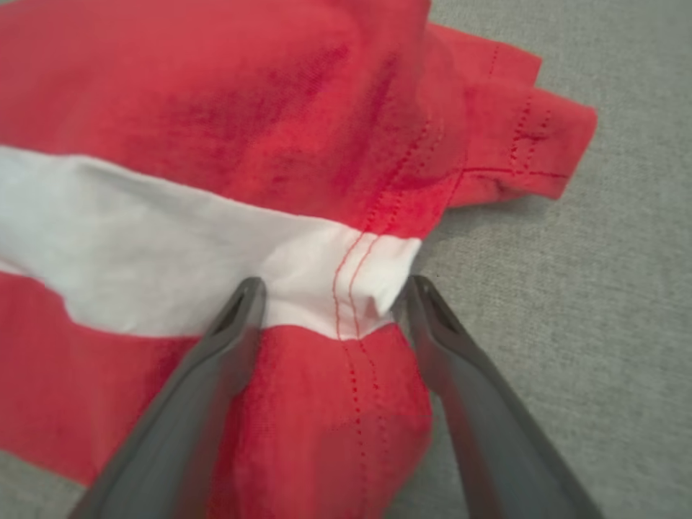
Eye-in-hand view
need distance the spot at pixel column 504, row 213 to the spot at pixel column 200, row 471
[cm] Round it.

11

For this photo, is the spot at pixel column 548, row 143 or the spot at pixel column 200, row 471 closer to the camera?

spot at pixel column 200, row 471

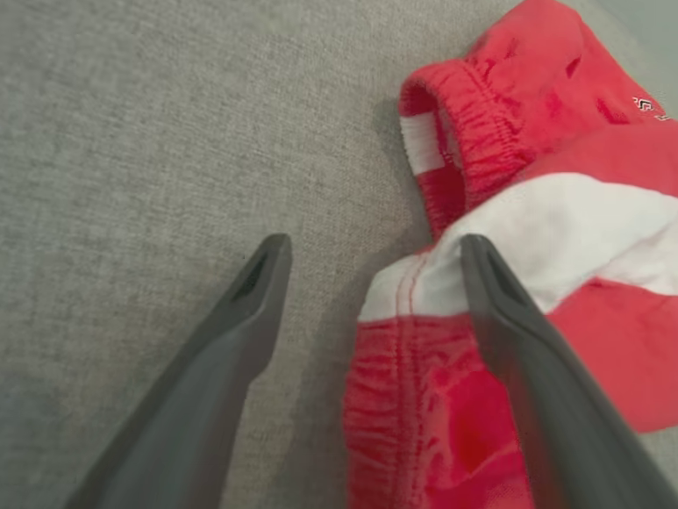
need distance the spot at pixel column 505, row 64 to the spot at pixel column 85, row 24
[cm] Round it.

12

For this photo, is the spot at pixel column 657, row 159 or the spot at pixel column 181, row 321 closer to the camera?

spot at pixel column 181, row 321

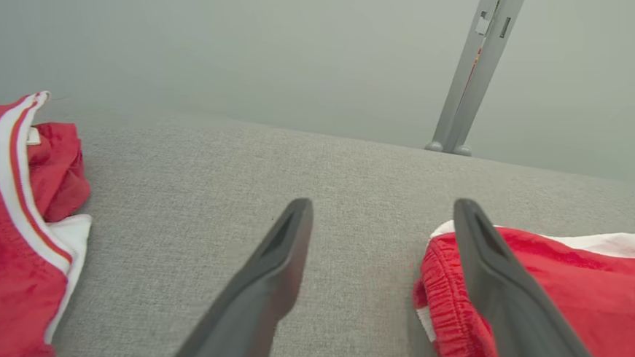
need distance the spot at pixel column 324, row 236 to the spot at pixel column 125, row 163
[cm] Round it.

18

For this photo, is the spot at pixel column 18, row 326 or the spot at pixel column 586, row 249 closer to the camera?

spot at pixel column 18, row 326

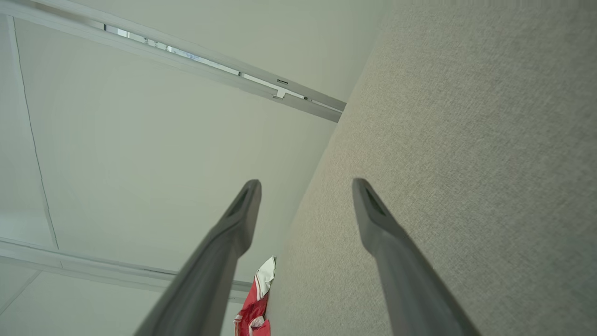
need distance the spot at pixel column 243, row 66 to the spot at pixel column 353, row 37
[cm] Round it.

34

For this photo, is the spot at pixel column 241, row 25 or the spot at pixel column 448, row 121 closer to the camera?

spot at pixel column 448, row 121

